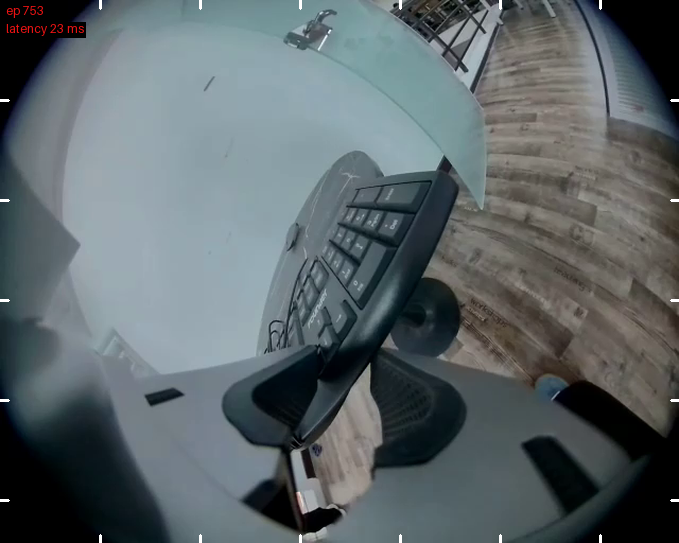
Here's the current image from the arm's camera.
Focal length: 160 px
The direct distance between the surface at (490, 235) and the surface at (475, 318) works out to 0.393 metres.
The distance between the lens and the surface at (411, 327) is 0.792 metres.
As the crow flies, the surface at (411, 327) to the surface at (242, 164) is 1.151 metres.
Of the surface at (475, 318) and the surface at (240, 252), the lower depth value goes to the surface at (475, 318).
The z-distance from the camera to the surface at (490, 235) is 0.593 metres.
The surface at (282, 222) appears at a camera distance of 0.757 metres.
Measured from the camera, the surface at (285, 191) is 0.696 metres away.
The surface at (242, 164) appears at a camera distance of 0.581 metres.
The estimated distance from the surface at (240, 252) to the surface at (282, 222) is 0.280 metres.
